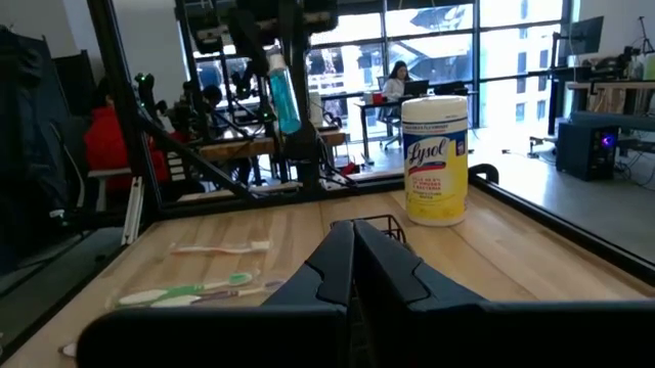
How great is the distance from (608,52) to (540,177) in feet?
5.357

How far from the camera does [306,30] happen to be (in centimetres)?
43.5

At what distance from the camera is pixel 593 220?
7.180 ft

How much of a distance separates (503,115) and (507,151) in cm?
104.6

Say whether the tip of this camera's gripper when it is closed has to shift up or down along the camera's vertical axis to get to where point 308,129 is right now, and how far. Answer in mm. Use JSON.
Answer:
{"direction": "up", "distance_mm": 130}

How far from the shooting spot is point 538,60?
14.840 feet

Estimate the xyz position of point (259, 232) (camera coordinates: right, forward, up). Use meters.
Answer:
(-0.123, 0.624, -0.096)

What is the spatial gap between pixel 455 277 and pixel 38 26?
4.061 meters

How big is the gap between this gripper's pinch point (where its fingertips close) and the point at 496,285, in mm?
366

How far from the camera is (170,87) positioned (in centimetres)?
351.2

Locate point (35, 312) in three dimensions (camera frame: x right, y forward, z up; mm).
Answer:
(-1663, 1892, -752)

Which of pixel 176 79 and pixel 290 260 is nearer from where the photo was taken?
pixel 290 260

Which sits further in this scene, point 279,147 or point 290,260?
point 279,147

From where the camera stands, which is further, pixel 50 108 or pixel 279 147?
pixel 50 108

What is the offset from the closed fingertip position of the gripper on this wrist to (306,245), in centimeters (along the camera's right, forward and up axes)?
(-4.2, 44.3, -8.8)

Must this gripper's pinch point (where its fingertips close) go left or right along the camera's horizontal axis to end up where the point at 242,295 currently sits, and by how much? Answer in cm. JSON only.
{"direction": "left", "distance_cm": 11.9}

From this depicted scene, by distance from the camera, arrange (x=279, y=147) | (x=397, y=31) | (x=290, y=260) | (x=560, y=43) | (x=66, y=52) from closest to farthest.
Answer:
1. (x=290, y=260)
2. (x=279, y=147)
3. (x=66, y=52)
4. (x=560, y=43)
5. (x=397, y=31)

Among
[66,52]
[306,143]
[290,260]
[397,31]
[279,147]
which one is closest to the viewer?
[290,260]

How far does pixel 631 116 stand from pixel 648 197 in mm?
749

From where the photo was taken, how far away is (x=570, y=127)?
299.2 centimetres

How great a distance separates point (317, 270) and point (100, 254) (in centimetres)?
312.7

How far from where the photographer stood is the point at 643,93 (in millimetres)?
2913

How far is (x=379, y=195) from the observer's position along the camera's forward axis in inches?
29.38

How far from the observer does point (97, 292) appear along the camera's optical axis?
1.564 ft

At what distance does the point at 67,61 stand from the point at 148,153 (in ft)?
11.501

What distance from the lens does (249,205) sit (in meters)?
0.756

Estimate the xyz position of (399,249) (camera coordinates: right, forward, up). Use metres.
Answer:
(0.018, 0.083, -0.017)
